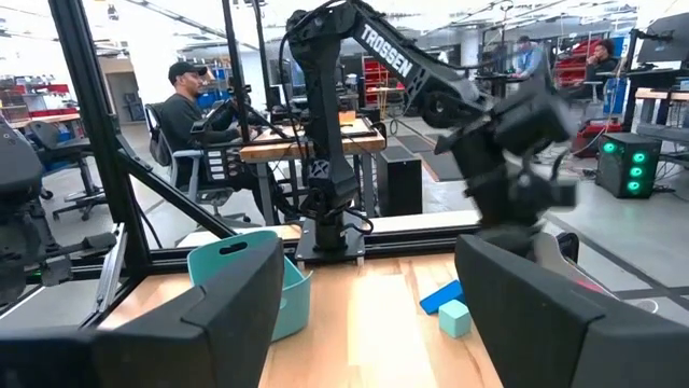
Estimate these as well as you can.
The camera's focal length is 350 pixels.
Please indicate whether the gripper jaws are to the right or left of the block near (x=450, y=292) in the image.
left
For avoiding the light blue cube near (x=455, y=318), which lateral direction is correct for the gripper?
left
